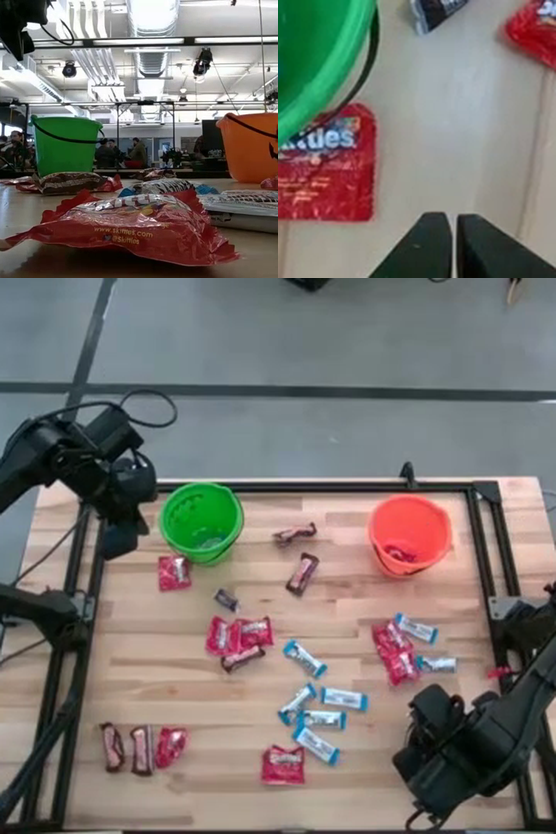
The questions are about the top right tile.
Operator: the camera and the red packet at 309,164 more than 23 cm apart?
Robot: Yep
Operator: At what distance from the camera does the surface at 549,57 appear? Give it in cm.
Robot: 36.6 cm
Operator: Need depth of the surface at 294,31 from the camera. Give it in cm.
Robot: 32.8 cm
